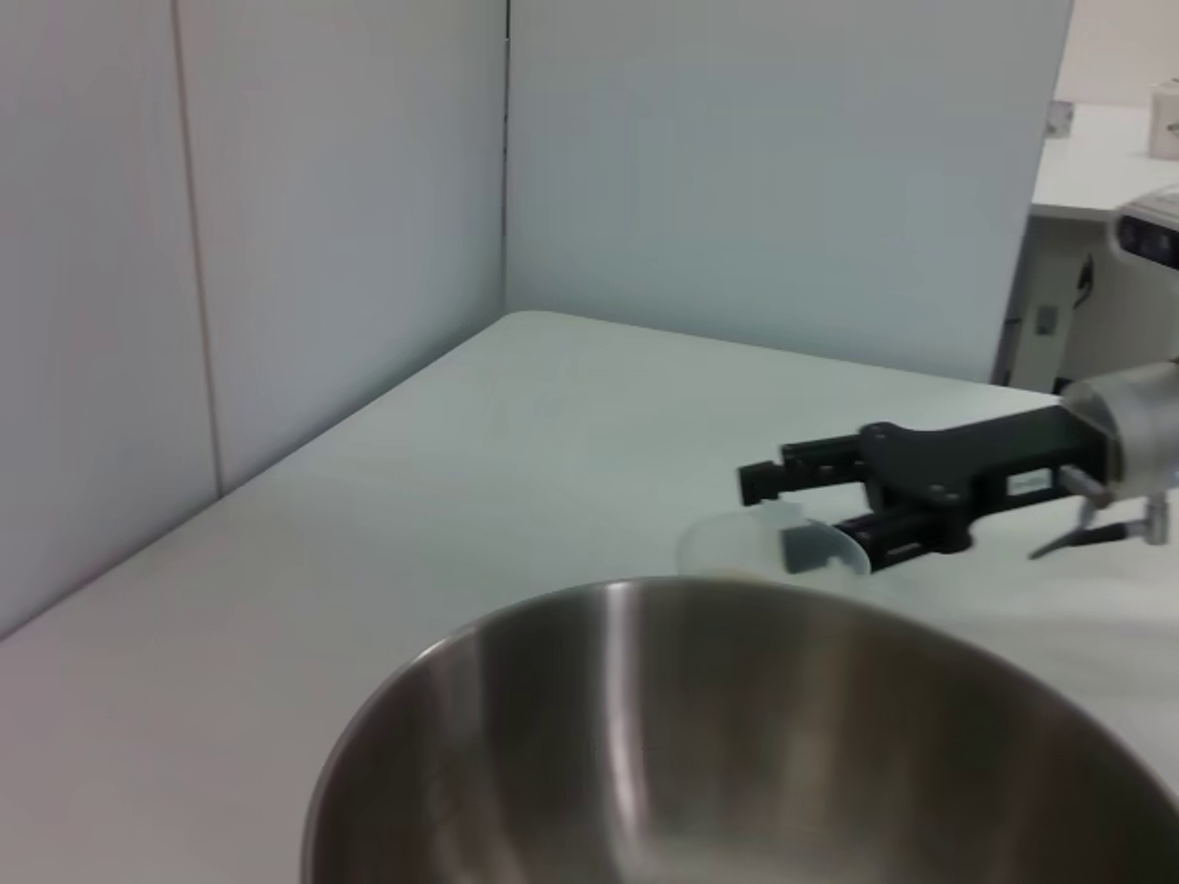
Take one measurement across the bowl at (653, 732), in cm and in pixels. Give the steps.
Actual size: about 21.1 cm
Edges: (347, 731), (1102, 731)
Size in the image = 1102 - 347 = 755 px
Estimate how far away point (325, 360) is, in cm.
69.2
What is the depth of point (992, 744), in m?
0.34
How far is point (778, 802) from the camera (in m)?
0.38
